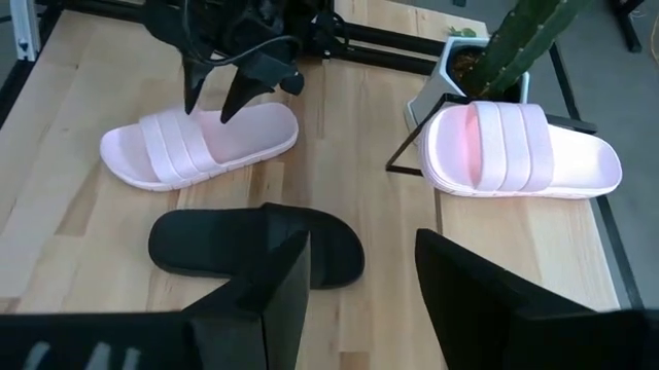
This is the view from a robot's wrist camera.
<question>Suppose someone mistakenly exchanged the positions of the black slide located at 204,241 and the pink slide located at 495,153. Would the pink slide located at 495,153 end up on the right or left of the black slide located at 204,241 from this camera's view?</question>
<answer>Left.</answer>
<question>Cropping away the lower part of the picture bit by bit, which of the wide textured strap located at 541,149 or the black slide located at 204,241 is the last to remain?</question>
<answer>The wide textured strap.</answer>
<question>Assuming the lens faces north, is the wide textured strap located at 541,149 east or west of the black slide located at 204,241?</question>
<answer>East.</answer>
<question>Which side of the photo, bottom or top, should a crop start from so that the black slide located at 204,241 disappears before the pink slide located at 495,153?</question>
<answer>Bottom.</answer>
